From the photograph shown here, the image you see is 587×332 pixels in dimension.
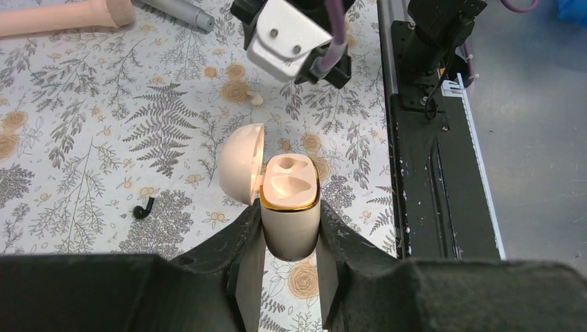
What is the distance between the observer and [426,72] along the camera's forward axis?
48.6 centimetres

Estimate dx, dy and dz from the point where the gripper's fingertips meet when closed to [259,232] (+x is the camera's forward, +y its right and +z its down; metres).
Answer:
(-0.035, -0.011, 0.006)

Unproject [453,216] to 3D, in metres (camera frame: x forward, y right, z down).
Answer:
(0.396, 0.212, 0.064)

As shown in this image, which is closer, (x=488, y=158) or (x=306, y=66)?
(x=306, y=66)

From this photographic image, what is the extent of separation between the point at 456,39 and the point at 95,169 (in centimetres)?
51.2

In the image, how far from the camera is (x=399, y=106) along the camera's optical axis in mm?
469

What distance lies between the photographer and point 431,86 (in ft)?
1.597

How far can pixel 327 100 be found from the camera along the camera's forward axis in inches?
18.33

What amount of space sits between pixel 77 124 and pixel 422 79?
20.56 inches

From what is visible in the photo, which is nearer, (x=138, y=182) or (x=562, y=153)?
(x=138, y=182)

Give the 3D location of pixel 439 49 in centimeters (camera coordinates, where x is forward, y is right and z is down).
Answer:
(44.4, 21.8, -18.0)

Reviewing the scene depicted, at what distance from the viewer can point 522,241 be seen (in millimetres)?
391

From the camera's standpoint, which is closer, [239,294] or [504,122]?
[239,294]

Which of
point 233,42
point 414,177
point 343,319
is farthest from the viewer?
point 233,42

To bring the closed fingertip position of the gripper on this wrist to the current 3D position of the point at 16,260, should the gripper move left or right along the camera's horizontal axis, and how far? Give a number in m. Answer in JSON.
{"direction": "left", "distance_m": 0.029}

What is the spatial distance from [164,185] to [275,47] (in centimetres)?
25.4

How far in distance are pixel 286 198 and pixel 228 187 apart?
0.021 m

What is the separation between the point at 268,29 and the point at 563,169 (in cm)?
49.9

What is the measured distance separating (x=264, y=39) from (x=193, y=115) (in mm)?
255

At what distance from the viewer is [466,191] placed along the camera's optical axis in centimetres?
41.5

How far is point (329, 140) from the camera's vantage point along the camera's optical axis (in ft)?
1.427

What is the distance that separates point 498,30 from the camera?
577 millimetres

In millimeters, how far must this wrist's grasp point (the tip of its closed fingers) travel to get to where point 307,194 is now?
43

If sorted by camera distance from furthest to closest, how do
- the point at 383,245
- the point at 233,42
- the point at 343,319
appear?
1. the point at 233,42
2. the point at 383,245
3. the point at 343,319

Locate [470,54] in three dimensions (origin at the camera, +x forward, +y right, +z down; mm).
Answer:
(527, 314, -206)

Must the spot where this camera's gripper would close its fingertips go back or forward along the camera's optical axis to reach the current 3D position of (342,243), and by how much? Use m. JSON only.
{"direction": "back", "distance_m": 0.060}

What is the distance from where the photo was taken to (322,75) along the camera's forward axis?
233 millimetres
